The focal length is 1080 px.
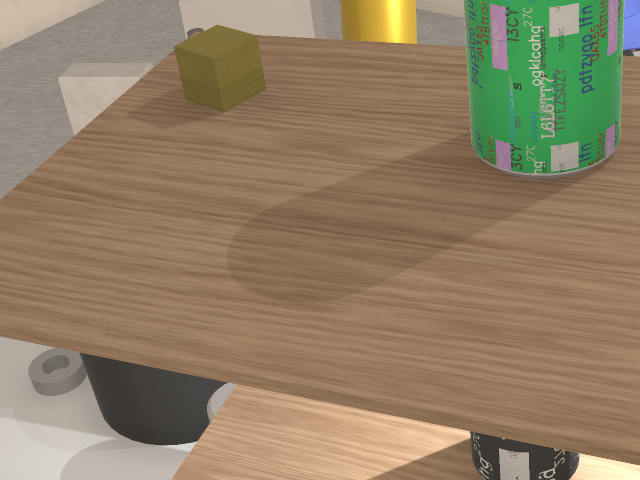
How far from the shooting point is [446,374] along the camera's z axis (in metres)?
0.374

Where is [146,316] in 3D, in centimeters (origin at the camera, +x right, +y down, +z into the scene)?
(-6.8, 3.0, 42.4)

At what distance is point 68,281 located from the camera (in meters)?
0.452

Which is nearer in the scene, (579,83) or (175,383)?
(579,83)

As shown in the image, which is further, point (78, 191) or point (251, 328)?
point (78, 191)

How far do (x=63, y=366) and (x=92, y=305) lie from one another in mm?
826

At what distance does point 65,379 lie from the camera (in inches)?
46.60

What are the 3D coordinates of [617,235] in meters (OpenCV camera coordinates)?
(0.118, -0.002, 0.429)

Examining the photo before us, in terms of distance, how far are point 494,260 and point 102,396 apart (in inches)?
29.68

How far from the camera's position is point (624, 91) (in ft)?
1.728

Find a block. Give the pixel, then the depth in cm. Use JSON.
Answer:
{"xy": [220, 68], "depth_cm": 55.2}

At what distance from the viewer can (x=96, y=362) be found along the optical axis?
106.6 cm

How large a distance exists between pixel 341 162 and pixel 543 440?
0.197 metres

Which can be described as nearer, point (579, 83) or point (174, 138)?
point (579, 83)

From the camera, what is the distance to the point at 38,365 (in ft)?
3.964

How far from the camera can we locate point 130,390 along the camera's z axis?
41.93 inches

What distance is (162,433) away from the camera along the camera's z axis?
1.094m

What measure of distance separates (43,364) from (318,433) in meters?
0.581
